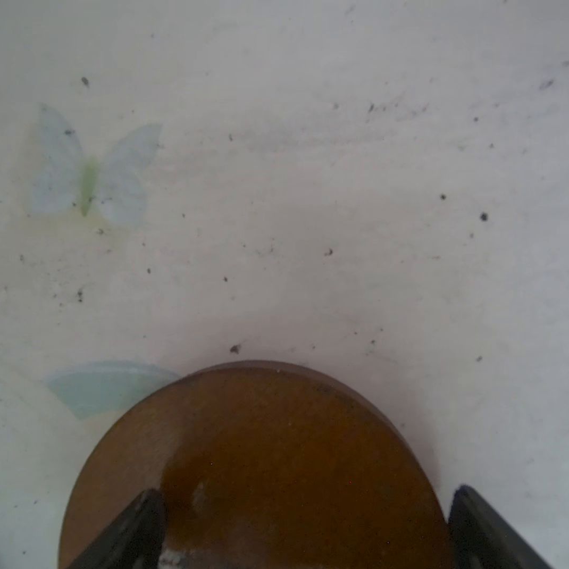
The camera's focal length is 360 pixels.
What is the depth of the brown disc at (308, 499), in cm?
9.6
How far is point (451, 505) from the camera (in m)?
0.10
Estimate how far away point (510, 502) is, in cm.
10.1
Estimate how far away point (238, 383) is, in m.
0.09
